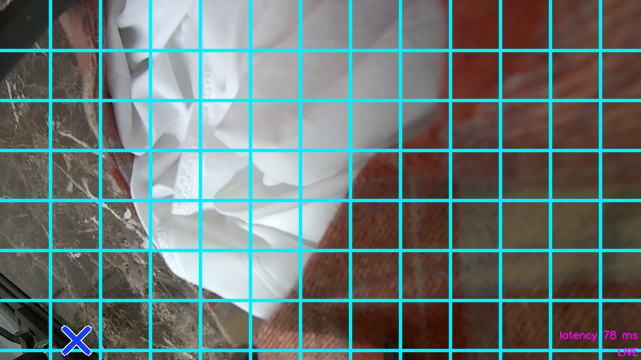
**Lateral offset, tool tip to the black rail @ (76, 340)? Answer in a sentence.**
Compared with the fingertips, the black rail @ (76, 340) sits off to the side by 28.3 cm to the left.

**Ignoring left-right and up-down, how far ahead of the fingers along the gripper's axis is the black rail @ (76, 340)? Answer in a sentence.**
In the pointing direction, the distance still to close between the jaws and the black rail @ (76, 340) is 18.1 cm.

